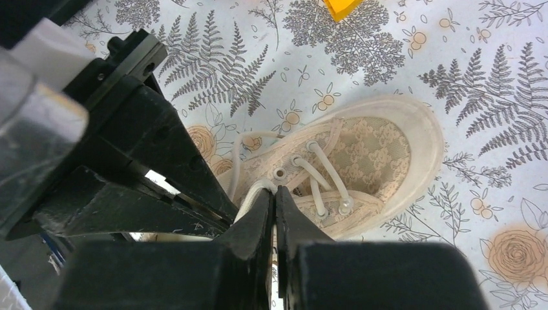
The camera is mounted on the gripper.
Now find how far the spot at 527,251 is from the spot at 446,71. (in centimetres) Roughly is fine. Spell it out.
sixteen centimetres
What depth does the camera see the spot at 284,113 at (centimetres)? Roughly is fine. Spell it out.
twenty-six centimetres
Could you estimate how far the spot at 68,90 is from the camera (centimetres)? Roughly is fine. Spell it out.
eight centimetres
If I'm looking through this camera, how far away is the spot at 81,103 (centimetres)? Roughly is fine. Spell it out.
nine centimetres
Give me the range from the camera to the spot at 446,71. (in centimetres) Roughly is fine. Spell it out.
twenty-four centimetres
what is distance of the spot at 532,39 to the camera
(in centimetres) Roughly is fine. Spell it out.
twenty-three centimetres
